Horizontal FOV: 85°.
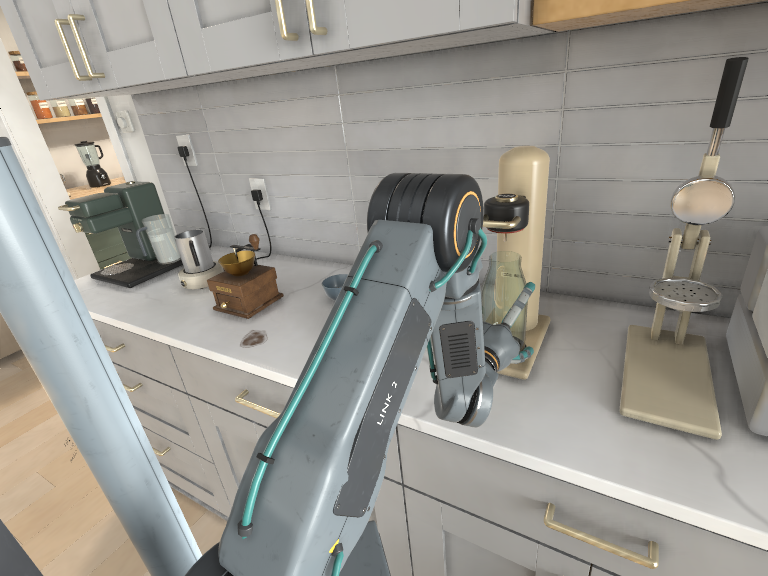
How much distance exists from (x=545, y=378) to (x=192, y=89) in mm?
1493

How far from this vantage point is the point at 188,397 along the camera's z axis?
4.217 feet

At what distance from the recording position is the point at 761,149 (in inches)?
31.53

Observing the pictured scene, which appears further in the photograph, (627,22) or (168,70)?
(168,70)

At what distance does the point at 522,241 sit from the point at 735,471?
1.619 ft

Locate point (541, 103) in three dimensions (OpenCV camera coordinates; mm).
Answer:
(362, -424, 954)

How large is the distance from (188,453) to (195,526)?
0.390 m

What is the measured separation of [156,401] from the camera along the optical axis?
145.5 centimetres

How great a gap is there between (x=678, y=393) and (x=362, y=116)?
100.5 centimetres

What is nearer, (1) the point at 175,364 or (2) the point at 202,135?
(1) the point at 175,364

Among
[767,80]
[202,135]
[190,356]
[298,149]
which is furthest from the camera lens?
[202,135]

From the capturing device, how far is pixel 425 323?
402 millimetres

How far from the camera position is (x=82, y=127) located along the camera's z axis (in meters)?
3.766

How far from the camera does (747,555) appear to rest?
57.4 centimetres

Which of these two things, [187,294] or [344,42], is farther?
[187,294]

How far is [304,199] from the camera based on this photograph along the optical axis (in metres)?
1.438

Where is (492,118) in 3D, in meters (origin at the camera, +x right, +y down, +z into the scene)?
(0.267, -0.417, 1.021)

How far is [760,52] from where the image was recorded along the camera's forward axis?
748mm

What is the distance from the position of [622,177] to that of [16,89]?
3.050m

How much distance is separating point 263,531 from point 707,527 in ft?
1.969

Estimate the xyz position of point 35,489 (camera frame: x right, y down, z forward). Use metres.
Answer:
(-1.589, 0.919, 1.894)

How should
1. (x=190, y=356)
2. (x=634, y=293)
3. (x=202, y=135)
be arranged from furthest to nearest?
(x=202, y=135), (x=190, y=356), (x=634, y=293)

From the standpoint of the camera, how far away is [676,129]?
2.797 feet
